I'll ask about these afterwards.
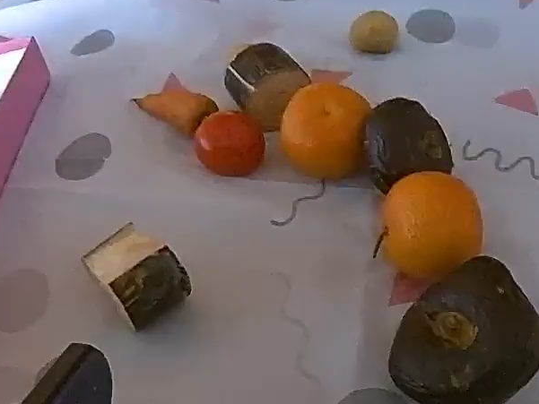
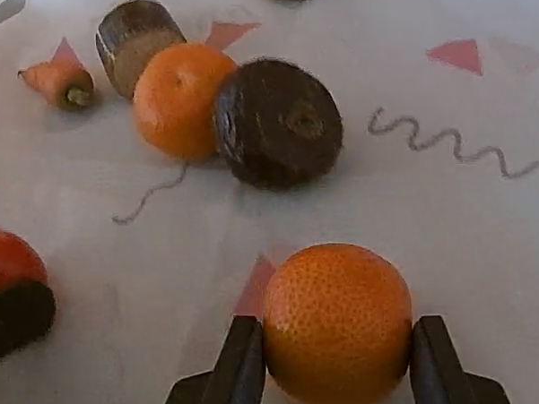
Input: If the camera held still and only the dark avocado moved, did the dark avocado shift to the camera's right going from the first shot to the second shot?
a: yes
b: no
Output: b: no
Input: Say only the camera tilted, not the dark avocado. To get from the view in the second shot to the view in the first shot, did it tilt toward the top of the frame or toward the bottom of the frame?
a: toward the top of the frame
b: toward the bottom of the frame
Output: a: toward the top of the frame
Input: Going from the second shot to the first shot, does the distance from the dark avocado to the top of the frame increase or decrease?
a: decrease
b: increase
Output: b: increase
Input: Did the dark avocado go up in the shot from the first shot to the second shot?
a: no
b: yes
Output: b: yes
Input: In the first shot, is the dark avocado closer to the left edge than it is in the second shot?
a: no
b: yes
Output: a: no
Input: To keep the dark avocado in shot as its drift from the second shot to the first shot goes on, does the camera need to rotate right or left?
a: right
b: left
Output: a: right
